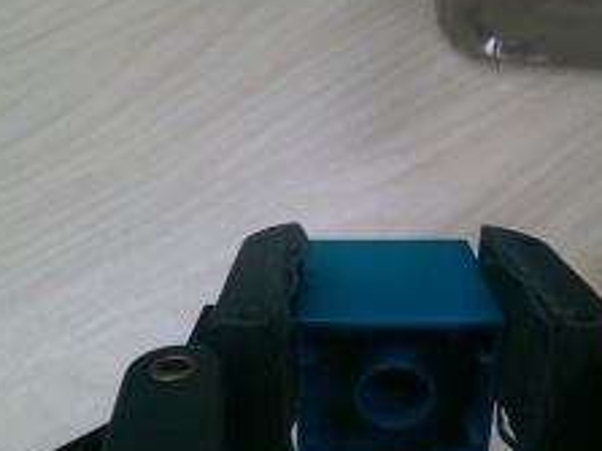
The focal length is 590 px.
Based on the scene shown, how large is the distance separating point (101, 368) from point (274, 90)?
0.123 meters

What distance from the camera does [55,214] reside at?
22.3cm

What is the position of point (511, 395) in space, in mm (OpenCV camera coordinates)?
(32, 26, 86)

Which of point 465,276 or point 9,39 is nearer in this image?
point 465,276

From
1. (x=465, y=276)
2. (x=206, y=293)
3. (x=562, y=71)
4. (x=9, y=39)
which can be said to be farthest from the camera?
(x=9, y=39)

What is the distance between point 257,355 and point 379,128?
0.528 feet

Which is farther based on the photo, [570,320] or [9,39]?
[9,39]

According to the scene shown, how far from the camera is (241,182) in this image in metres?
0.220

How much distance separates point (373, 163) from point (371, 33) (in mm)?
65

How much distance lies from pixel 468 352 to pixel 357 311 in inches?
0.77

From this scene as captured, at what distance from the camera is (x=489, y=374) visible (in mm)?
90

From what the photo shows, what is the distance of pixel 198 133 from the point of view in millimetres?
233

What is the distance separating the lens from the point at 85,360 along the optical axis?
0.195m

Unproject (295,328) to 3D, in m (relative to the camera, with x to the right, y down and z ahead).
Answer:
(-0.001, 0.016, 0.090)

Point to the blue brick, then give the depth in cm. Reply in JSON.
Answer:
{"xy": [390, 355], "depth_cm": 9.1}

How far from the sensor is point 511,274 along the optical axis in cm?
9.0

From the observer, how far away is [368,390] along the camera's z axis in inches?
3.72

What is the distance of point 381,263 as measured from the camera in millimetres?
116
